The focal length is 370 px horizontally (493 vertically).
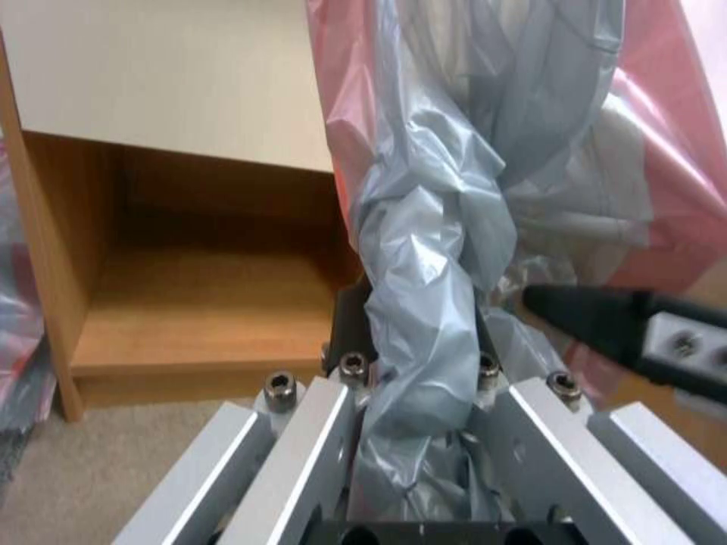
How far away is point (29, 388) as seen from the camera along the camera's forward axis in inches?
15.06

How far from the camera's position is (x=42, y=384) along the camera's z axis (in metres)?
0.386

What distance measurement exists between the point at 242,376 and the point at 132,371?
0.416 ft

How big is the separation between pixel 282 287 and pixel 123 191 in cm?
28.9

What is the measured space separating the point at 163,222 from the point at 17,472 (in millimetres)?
318

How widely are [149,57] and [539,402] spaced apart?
1.131 feet

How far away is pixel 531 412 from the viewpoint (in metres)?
0.078

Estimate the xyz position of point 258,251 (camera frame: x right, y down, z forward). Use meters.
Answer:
(-0.177, -0.027, 0.625)

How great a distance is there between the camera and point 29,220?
0.326 meters

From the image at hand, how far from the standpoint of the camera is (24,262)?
1.213 feet

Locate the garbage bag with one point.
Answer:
(432, 288)

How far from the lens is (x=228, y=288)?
1.803ft

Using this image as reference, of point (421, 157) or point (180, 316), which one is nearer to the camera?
point (421, 157)

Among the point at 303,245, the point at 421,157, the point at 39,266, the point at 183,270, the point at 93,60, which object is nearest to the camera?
the point at 421,157

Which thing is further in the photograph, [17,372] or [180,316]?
[180,316]

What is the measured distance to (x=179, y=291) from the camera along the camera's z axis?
51.7 cm

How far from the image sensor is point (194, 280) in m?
0.540

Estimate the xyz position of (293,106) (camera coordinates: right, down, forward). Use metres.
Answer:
(-0.067, -0.120, 0.353)
